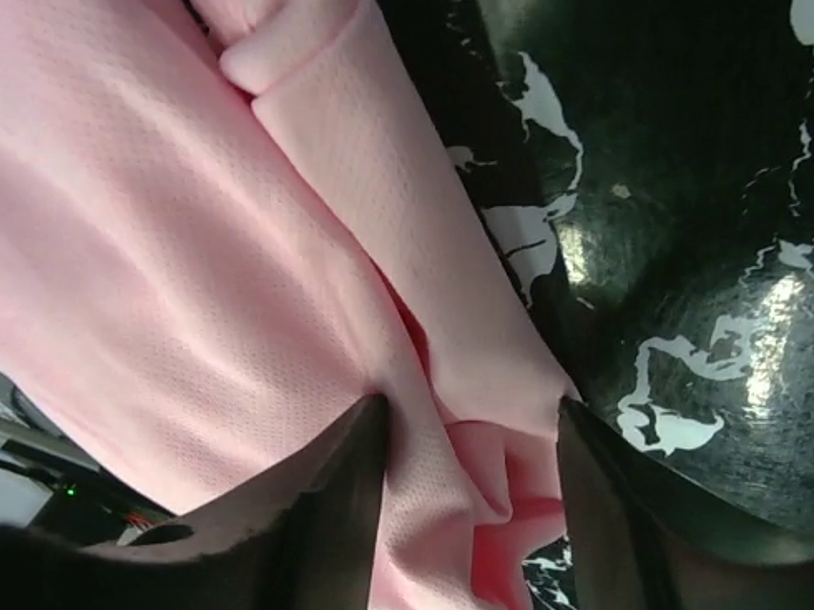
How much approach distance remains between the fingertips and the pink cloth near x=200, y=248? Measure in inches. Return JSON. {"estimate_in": 0.2}
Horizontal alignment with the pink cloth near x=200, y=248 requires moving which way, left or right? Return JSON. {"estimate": "left"}
